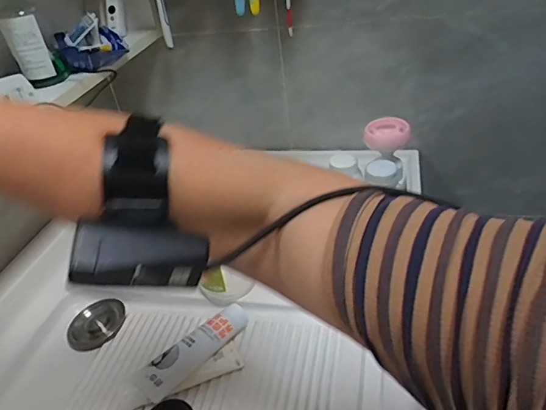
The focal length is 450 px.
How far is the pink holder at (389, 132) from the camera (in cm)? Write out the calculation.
Endpoints: (363, 134), (410, 134)
Real span ≈ 6.8 cm
Span in the image = 410 − 363 = 47 px
Distance from the camera = focal length × real span ÷ span in the image = 450 × 6.8 ÷ 47 = 65.1 cm
